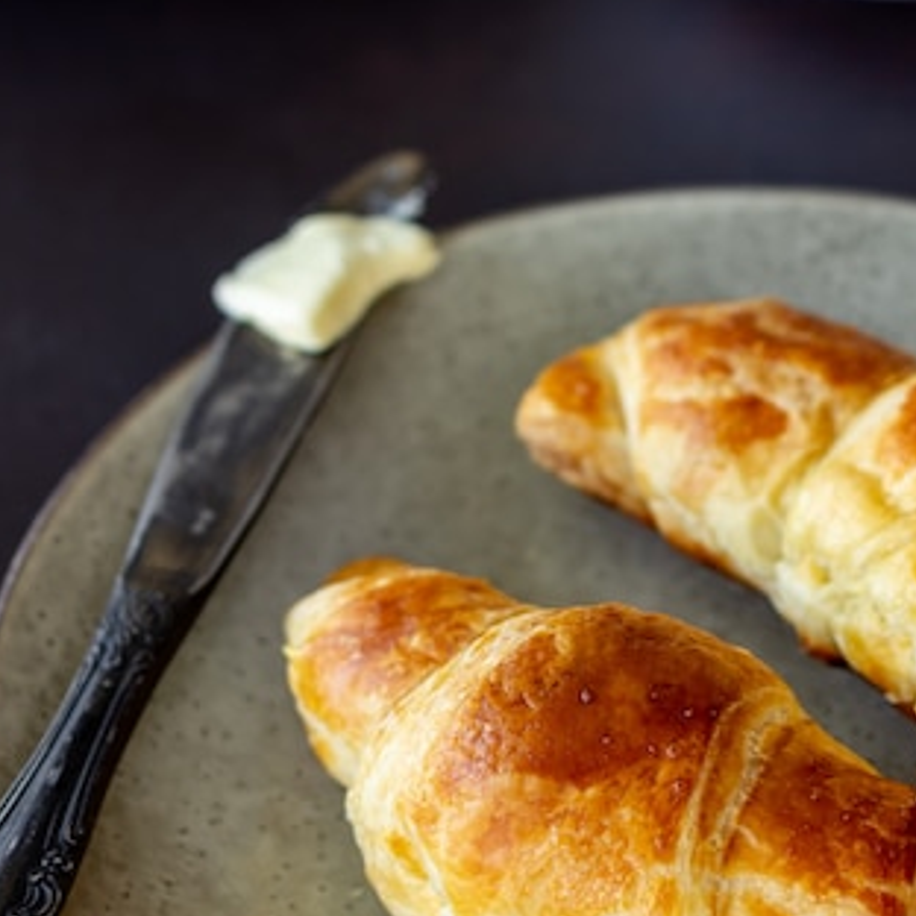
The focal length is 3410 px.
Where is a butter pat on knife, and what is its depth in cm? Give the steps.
Position in the image: (324, 277)
Edge pixels: (224, 312), (433, 239)
Size in pixels = √((433 - 224)² + (312 - 239)²) = 221 px
Actual size ≈ 3.8 cm
Depth = focal length · actual size / size in pixels = 3410 · 3.8 / 221 = 58.6 cm
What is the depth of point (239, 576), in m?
0.55
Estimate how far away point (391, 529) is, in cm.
55.9
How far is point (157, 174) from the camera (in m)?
0.66
